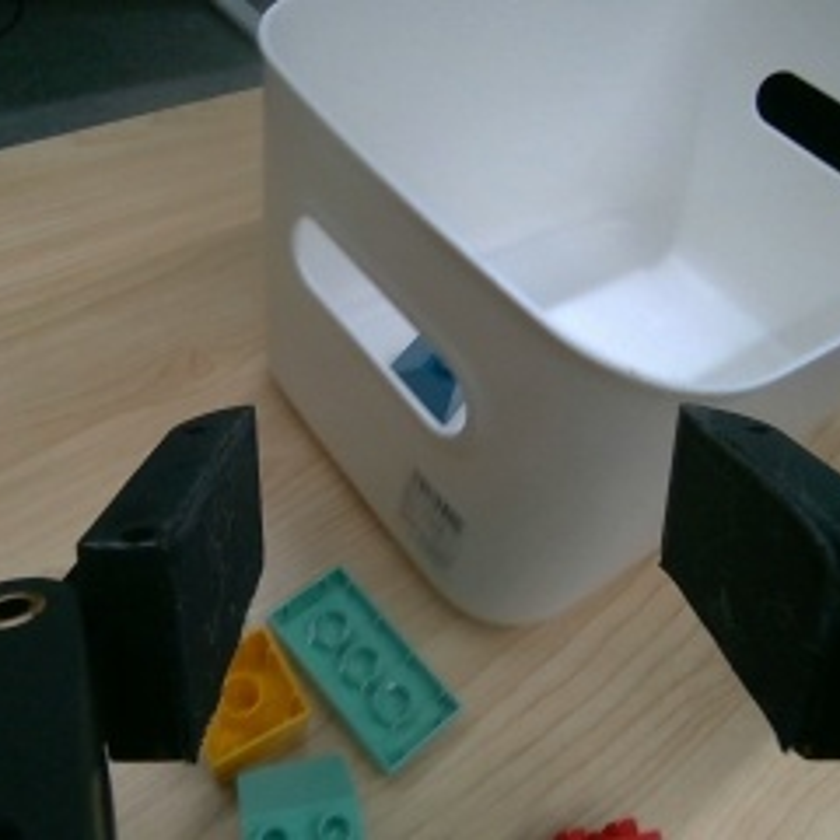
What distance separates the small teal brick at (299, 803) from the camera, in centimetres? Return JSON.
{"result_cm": 20.7}
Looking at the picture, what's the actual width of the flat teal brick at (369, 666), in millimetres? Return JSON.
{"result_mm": 33}
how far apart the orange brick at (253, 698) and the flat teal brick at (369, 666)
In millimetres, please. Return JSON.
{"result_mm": 40}
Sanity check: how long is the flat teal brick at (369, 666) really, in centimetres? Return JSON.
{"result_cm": 6.4}
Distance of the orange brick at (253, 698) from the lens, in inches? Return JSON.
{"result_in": 9.1}
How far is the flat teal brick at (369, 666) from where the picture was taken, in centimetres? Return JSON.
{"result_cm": 25.1}
